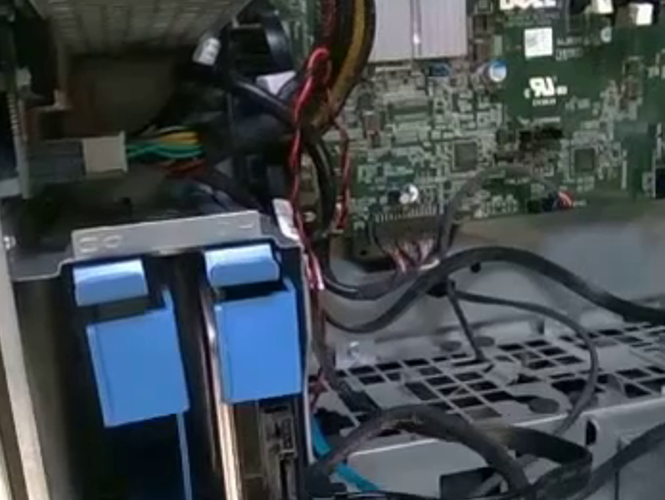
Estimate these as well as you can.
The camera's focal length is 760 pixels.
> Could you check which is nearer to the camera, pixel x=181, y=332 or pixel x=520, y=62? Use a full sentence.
Of pixel x=181, y=332 and pixel x=520, y=62, the one in front from the camera's view is pixel x=181, y=332.
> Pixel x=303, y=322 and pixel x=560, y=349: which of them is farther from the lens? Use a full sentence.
Looking at pixel x=303, y=322 and pixel x=560, y=349, the one further back is pixel x=560, y=349.
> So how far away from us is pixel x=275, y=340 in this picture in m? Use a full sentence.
Looking through the camera, pixel x=275, y=340 is about 0.186 m away.
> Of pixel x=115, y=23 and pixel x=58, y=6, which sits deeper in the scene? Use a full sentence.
Of the two, pixel x=115, y=23 and pixel x=58, y=6, the farther is pixel x=115, y=23.
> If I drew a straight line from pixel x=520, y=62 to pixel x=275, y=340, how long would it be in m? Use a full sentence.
The distance of pixel x=520, y=62 from pixel x=275, y=340 is about 0.212 m.
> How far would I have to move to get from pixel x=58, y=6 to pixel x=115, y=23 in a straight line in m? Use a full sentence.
distance from pixel x=58, y=6 to pixel x=115, y=23 is roughly 0.039 m
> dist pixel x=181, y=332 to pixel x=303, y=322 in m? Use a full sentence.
A string stretched from pixel x=181, y=332 to pixel x=303, y=322 would measure 0.035 m.
